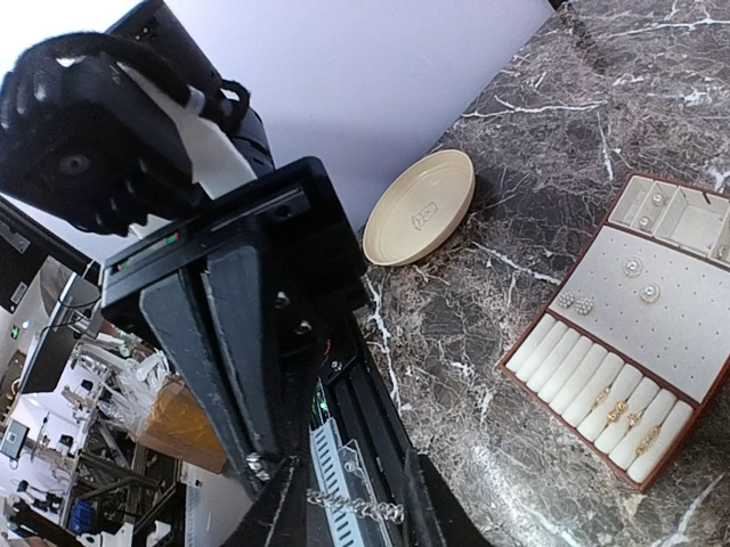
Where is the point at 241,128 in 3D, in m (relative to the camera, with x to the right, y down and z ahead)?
(-0.057, -0.074, 0.183)

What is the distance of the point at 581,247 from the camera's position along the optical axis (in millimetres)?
314

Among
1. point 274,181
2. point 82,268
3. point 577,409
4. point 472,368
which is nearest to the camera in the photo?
point 274,181

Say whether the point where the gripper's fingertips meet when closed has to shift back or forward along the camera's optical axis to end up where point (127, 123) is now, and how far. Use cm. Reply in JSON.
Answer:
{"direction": "back", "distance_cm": 2.7}

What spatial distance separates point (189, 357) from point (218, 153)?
67 millimetres

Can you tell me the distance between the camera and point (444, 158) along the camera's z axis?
0.54 m

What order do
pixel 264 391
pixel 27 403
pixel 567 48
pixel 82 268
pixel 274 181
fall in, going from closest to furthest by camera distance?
1. pixel 264 391
2. pixel 274 181
3. pixel 567 48
4. pixel 82 268
5. pixel 27 403

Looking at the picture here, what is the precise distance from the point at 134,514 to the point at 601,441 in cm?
336.0

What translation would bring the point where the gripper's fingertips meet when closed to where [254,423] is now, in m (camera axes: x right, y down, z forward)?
(-0.029, -0.010, 0.009)

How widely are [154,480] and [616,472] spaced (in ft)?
11.80

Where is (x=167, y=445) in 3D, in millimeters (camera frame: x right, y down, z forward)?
(-286, 262, 512)

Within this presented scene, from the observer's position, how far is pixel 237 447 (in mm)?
101

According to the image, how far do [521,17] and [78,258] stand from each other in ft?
3.22

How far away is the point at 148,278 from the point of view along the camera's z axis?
122mm

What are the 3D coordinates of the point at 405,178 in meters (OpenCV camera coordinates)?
(0.080, -0.149, 0.593)

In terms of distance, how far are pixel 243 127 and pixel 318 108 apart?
48.3 cm

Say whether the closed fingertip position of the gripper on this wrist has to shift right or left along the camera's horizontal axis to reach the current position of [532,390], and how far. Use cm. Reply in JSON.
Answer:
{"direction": "right", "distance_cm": 13.1}

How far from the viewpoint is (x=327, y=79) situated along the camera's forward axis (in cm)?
60.2

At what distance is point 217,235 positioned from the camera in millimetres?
123

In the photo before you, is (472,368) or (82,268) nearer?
(472,368)

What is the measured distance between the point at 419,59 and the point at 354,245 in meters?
0.61

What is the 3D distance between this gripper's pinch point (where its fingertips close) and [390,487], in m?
0.28

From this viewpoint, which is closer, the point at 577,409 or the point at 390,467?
the point at 577,409

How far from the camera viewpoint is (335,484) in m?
0.38

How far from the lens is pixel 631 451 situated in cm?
18.0

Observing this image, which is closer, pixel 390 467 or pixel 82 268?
pixel 390 467

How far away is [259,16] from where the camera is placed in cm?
52.7
